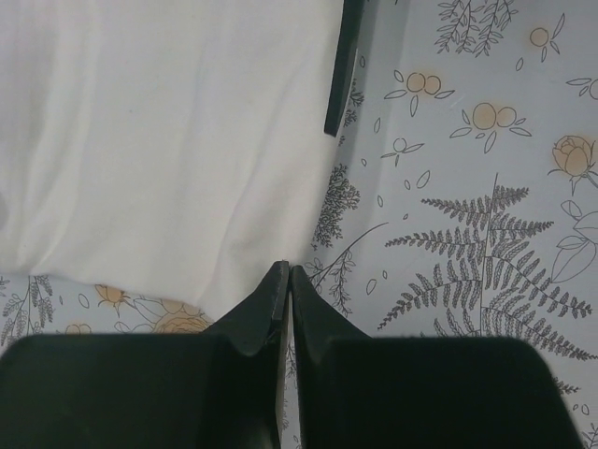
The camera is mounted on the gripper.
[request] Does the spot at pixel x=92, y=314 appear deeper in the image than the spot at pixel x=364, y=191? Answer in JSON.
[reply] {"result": true}
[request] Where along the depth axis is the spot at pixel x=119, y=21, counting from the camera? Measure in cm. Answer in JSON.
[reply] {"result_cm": 20.3}
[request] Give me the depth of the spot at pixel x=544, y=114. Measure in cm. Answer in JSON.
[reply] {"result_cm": 17.1}
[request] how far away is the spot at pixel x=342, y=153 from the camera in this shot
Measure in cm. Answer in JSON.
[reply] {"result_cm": 18.7}
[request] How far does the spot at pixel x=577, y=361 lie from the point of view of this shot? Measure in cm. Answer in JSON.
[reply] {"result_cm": 17.3}
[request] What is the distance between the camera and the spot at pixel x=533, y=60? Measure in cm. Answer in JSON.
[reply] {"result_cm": 17.1}
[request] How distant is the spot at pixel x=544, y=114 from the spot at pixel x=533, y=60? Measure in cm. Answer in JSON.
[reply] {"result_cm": 2.6}
